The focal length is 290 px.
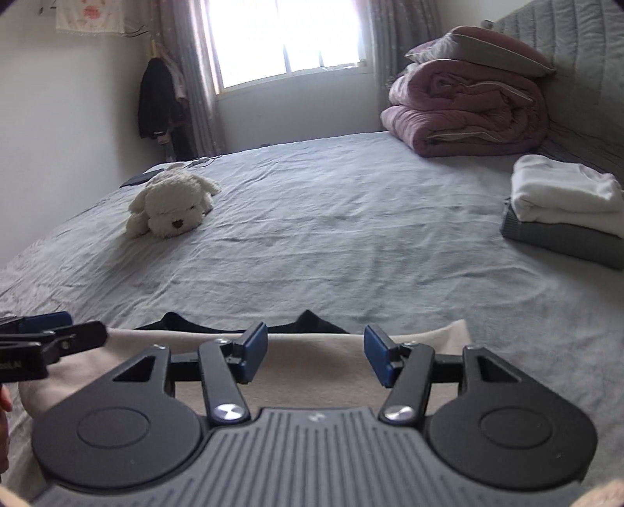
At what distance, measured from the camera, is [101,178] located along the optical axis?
1750 millimetres

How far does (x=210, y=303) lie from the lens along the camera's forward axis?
1.026 ft

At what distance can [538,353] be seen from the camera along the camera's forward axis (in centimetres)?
17.1

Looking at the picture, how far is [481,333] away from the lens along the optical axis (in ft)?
0.679

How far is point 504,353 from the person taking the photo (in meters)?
0.182

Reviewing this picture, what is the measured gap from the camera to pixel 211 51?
6.864 feet

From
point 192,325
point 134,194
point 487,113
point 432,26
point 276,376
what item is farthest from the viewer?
point 432,26

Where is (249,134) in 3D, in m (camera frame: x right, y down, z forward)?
(-0.590, -1.125, 2.421)

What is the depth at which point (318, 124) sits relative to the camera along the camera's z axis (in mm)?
2309

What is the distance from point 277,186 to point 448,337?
591mm

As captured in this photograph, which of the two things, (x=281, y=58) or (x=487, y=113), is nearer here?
(x=487, y=113)

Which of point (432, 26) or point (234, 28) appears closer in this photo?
point (432, 26)

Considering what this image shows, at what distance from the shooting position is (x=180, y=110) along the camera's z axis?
2.121 metres

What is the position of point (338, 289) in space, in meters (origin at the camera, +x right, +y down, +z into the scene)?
(0.025, 0.032, 0.299)

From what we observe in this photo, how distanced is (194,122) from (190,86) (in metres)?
0.354

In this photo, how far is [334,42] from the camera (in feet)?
6.743

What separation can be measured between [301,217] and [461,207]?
0.883 feet

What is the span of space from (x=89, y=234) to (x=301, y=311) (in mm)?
799

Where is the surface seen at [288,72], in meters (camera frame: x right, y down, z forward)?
(-0.227, -1.648, 2.186)

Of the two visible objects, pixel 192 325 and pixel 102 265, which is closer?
pixel 192 325

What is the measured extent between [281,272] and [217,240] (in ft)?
0.555

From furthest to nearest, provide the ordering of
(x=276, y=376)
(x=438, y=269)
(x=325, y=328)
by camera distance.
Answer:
(x=438, y=269) → (x=325, y=328) → (x=276, y=376)

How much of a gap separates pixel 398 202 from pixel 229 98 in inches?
95.77
